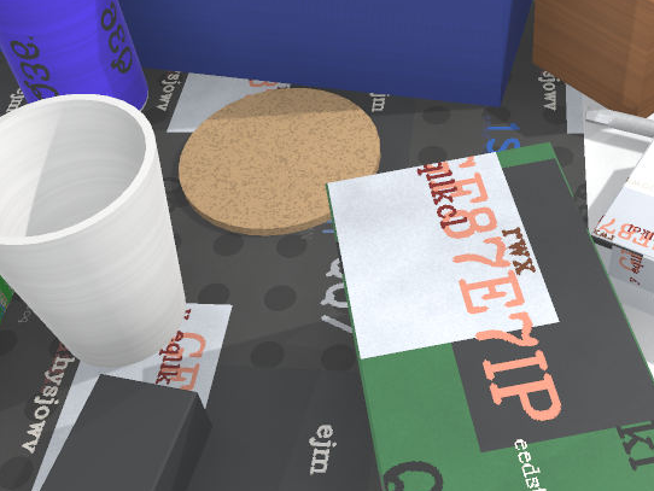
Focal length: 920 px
How much more distant than the cup near 95,261 is the coaster near 276,159?
4.2 inches
Estimate the distance between the camera and the point at 185,420.
11.3 inches
Give the 3D distance separating the coaster near 276,159 and the cup near 95,261.
4.9 inches
Which one is deeper in the image, the point at 309,284 or the point at 498,179?
The point at 309,284
